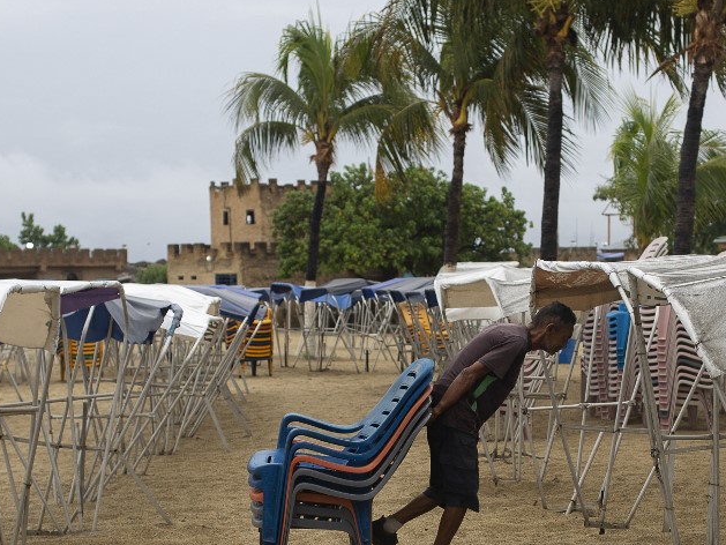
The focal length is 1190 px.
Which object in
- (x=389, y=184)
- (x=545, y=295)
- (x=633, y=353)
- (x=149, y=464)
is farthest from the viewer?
(x=389, y=184)

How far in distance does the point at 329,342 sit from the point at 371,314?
6.45 meters

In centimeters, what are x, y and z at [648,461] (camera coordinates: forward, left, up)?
(915, -220, -146)

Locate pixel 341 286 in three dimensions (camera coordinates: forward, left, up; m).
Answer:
(23.61, 0.43, -0.29)

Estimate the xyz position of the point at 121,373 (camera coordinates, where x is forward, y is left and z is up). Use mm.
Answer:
(6868, 1380, -579)

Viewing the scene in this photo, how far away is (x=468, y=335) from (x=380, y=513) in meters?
2.59

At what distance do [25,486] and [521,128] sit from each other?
1327 centimetres

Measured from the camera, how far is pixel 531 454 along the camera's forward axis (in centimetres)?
792

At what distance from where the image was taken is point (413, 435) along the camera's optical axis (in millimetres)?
5404

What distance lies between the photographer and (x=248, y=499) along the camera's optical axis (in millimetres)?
7959

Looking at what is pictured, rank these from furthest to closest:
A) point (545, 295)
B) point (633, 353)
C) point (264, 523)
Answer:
point (633, 353) > point (545, 295) > point (264, 523)

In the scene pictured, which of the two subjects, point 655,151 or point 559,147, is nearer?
point 559,147

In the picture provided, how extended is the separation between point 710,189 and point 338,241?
1930 centimetres

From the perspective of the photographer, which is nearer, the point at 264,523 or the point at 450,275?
the point at 264,523

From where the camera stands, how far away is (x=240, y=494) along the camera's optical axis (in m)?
8.21

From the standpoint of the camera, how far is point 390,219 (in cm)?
4166

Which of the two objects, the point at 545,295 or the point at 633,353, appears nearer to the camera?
the point at 545,295

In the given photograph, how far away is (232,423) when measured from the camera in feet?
43.2

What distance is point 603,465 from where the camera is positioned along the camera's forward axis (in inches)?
355

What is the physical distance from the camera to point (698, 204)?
80.4 ft

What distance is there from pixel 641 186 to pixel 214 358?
15089mm

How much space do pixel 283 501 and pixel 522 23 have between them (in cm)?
1119

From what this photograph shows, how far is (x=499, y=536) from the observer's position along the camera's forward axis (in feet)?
21.2
